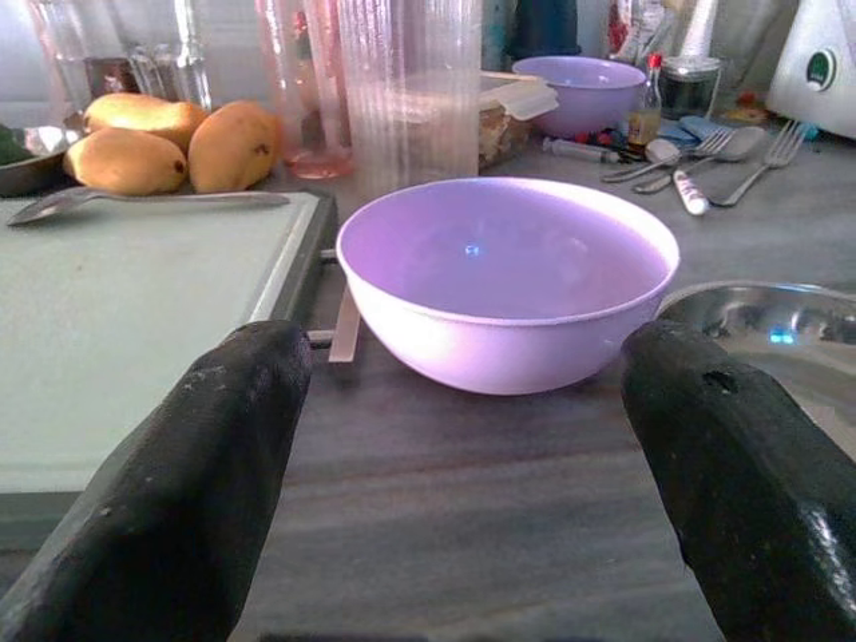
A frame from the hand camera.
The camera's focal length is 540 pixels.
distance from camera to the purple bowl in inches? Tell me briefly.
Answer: The z-distance from the camera to the purple bowl is 10.5 in.
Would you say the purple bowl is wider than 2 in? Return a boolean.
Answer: True
